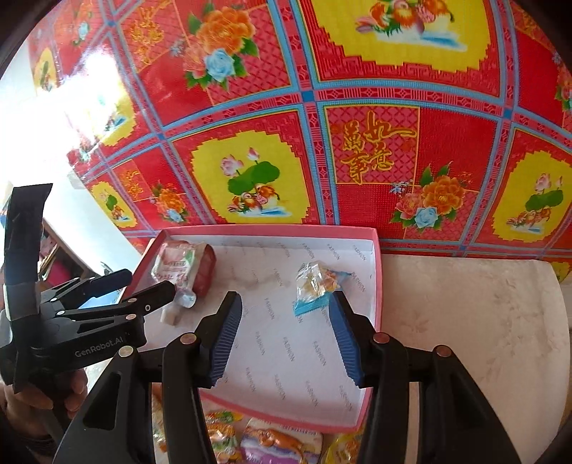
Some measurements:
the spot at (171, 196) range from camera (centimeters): 24.0
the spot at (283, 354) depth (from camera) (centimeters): 16.5
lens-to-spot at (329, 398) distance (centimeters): 13.2
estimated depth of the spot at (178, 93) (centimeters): 13.5
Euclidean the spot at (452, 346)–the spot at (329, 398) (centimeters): 11.1
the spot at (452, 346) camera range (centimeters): 12.7
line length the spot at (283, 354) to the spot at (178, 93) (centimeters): 23.4
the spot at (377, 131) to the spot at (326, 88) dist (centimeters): 4.5
